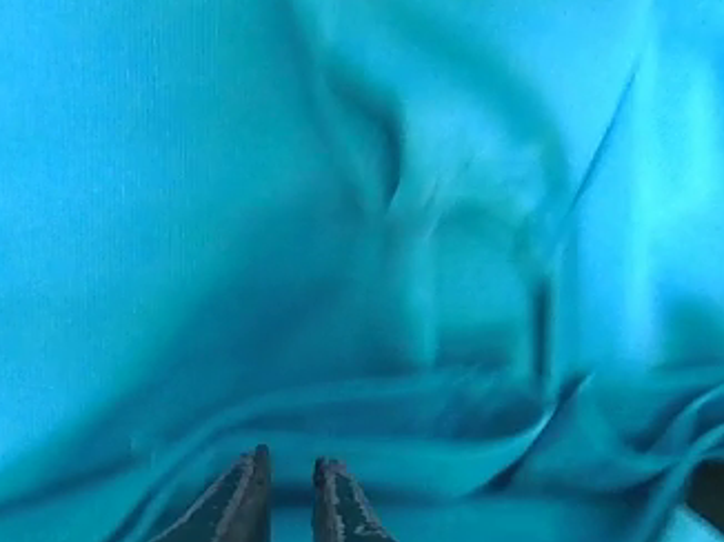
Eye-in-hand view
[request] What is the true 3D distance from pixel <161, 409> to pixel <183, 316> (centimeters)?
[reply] 2.1
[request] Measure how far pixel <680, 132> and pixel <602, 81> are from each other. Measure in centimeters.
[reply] 3.0
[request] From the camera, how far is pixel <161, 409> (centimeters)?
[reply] 18.9
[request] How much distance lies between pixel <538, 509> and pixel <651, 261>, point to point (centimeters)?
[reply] 6.6
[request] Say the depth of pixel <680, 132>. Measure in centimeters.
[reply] 21.2
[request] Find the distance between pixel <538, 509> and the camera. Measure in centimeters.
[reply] 20.6
